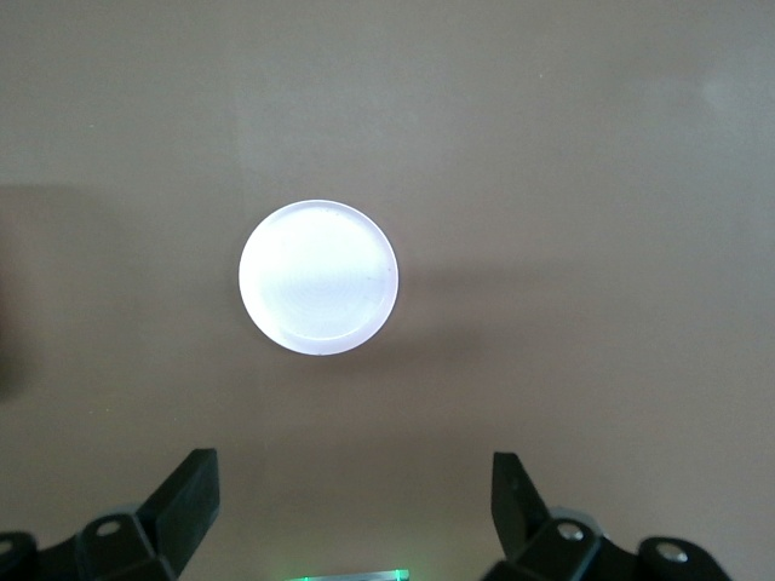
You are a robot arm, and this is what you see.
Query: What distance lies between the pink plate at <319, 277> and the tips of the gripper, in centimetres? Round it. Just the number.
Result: 41
